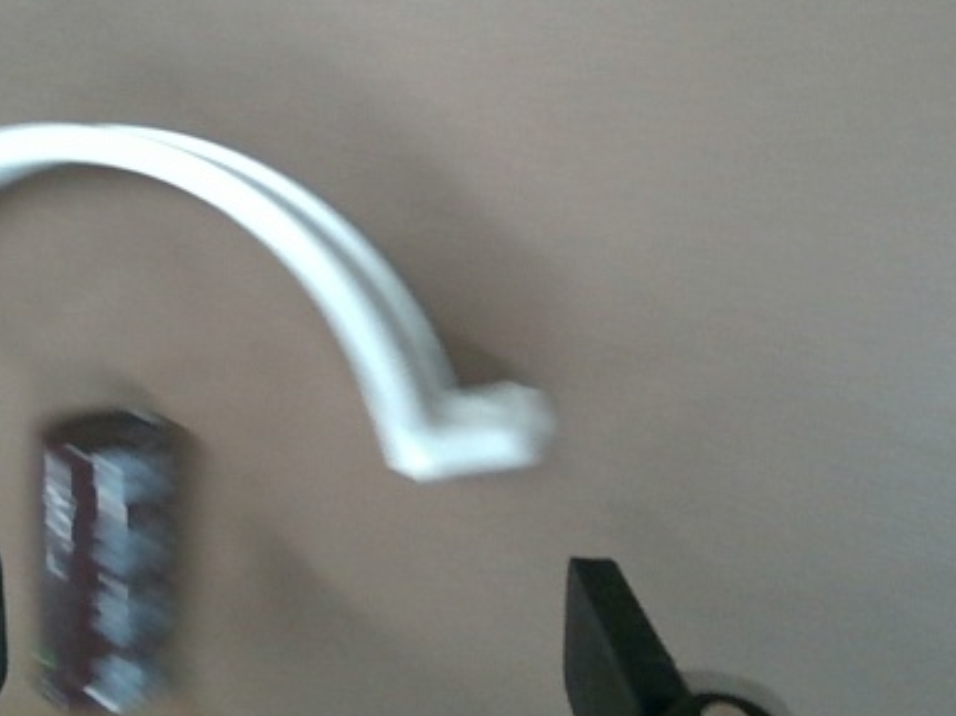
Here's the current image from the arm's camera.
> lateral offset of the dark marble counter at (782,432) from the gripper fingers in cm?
not visible
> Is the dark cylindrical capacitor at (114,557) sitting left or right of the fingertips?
left
